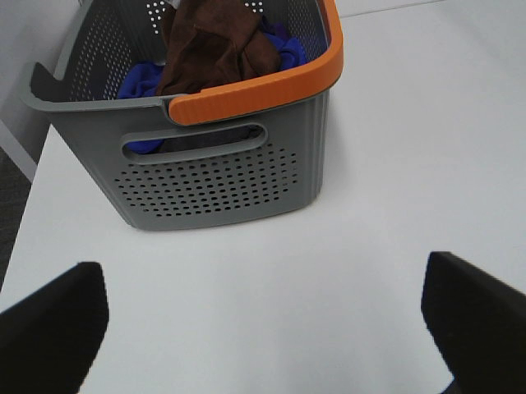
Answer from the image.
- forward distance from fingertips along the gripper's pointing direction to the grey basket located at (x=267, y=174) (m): 0.26
